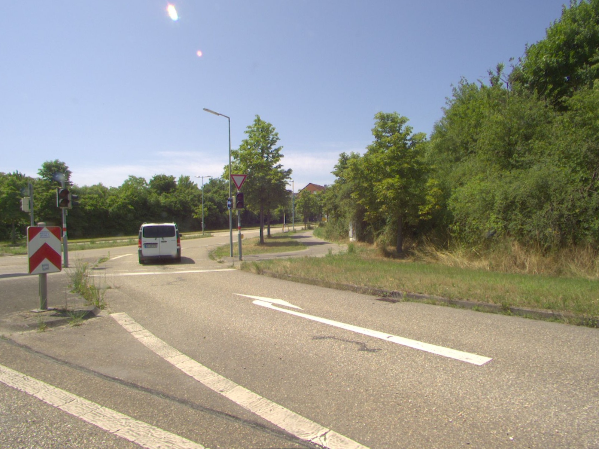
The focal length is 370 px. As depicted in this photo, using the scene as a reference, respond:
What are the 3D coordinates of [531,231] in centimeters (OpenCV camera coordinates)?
(824, 25, 1334)

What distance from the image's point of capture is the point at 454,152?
23.1m

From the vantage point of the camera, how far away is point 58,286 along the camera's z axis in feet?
29.2

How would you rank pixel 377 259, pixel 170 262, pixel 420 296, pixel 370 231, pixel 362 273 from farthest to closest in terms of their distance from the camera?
1. pixel 370 231
2. pixel 170 262
3. pixel 377 259
4. pixel 362 273
5. pixel 420 296

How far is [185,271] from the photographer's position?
13.4 metres

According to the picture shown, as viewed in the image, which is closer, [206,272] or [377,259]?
[206,272]

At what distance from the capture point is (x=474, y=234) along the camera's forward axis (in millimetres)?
15278

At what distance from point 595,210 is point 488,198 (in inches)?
153

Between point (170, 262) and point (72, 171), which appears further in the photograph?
point (72, 171)

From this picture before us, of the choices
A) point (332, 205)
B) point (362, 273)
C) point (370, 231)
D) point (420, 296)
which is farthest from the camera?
point (332, 205)

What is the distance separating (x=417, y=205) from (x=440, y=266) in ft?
10.6

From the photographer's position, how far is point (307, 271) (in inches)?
450

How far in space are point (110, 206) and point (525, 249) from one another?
197 ft

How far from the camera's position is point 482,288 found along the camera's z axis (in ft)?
26.7

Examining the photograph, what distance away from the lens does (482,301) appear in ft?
23.3

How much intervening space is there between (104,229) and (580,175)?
59.8 metres

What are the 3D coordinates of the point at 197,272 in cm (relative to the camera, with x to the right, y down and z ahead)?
(-372, 167, 1316)

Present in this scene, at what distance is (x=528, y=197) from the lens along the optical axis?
13.4m

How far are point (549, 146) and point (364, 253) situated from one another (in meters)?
8.42

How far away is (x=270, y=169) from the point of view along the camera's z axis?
91.1ft

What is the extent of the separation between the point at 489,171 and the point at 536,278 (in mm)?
8513

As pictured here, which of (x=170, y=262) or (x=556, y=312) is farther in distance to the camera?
(x=170, y=262)

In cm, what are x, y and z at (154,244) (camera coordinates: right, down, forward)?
(-639, 84, 1597)
